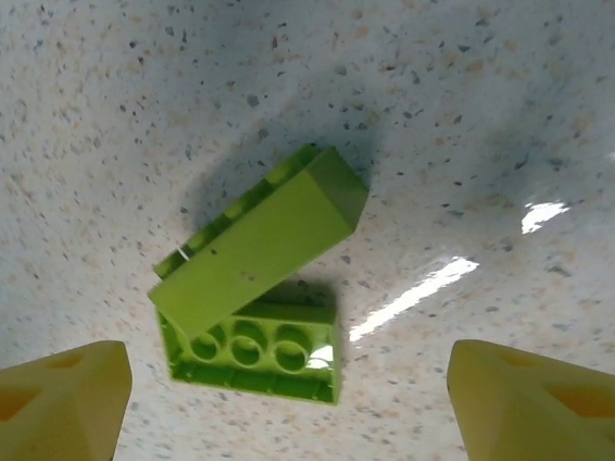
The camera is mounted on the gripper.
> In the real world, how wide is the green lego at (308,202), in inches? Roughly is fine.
Approximately 1 inch.
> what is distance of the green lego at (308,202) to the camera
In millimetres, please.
100 millimetres.
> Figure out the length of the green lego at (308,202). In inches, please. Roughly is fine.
Somewhere around 3 inches.
